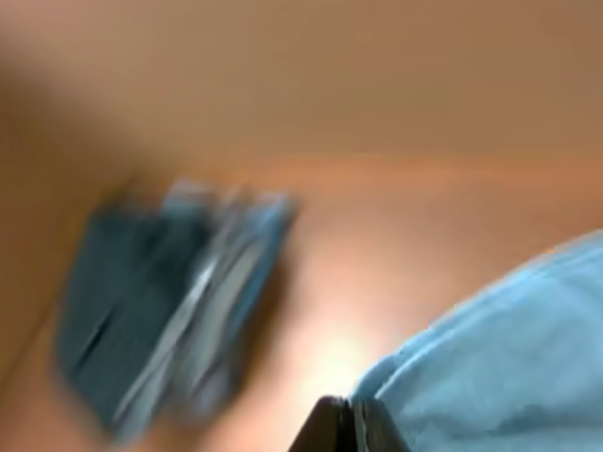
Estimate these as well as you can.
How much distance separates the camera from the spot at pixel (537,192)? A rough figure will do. It's roughly 49 cm from the lens.
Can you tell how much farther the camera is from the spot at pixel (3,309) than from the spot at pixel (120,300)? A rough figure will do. 26 cm farther.
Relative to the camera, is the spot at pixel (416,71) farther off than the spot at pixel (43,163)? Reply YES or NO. NO
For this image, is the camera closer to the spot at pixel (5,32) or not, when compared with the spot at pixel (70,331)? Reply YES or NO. NO
